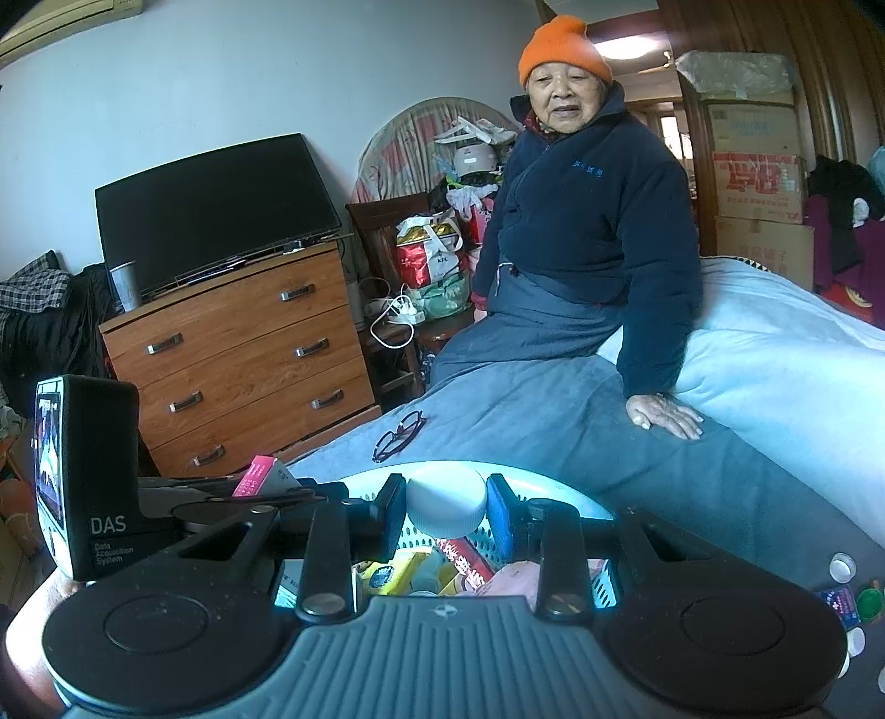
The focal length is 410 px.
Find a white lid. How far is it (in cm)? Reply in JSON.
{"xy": [447, 493], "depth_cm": 13.3}
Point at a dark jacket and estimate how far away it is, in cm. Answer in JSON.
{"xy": [594, 206], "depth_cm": 67.7}
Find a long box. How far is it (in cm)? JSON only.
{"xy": [754, 186], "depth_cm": 113.9}
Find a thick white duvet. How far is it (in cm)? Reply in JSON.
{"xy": [781, 368], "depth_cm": 46.3}
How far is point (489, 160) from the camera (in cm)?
174.1
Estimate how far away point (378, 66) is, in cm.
151.0
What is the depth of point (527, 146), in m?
0.773
